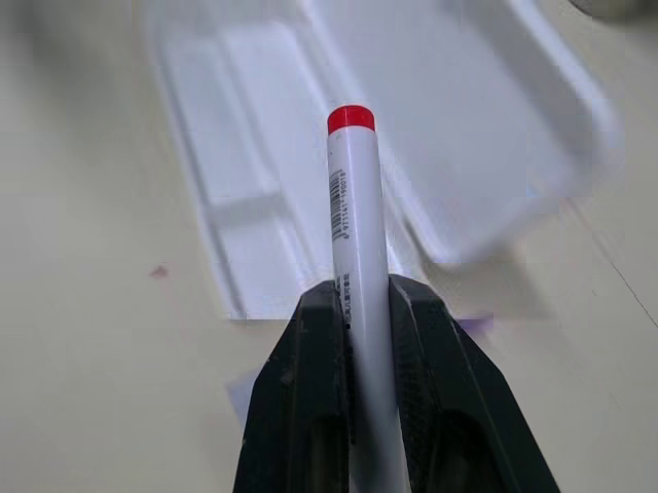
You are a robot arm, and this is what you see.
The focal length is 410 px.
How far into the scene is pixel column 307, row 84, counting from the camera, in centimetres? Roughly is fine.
Roughly 24 cm.
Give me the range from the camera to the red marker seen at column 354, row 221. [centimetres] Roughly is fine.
Roughly 10 cm.
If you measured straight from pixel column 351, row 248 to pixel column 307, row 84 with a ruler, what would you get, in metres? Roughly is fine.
Roughly 0.17 m.
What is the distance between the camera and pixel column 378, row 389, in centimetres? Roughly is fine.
Roughly 8 cm.
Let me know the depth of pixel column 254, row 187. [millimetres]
Roughly 207 mm.
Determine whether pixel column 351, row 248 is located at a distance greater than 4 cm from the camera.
Yes.
